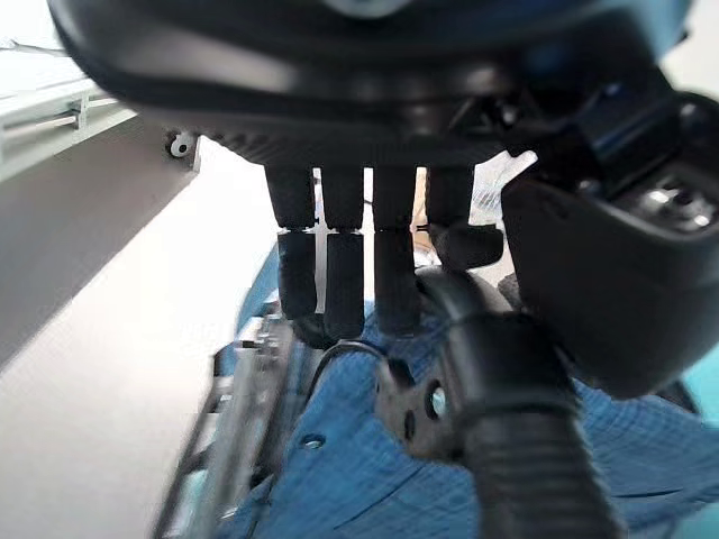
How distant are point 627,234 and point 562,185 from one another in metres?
0.01

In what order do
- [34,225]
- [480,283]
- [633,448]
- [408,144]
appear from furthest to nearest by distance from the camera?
[34,225] > [633,448] > [480,283] > [408,144]

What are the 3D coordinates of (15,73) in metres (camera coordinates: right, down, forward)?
(-0.522, -0.303, 0.478)

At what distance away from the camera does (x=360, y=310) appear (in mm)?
139

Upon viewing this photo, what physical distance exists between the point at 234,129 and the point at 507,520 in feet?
0.32

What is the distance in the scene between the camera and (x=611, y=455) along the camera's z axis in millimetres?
246

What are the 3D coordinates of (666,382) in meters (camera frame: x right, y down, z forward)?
(0.067, 0.023, 0.078)

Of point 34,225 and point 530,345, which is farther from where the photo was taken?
point 34,225

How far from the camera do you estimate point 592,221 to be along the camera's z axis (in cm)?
6.7

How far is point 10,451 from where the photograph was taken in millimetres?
556

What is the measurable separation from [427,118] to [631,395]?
8.2 centimetres

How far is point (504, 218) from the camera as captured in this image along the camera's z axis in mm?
85

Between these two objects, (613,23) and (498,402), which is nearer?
(613,23)

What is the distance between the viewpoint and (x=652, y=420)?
23.1cm

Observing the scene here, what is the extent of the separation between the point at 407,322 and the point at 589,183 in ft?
0.24

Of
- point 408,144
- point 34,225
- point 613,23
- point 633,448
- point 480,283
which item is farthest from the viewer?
point 34,225

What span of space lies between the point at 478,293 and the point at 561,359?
0.098 feet

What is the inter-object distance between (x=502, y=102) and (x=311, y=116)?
0.111 feet

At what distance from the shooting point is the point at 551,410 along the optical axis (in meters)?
0.08

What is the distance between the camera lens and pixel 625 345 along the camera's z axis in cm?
7.7

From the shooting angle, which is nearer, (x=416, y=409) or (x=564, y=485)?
(x=564, y=485)

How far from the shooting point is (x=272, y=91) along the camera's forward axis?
0.06 m

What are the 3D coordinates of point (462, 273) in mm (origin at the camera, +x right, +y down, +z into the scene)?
(29, -3, 115)
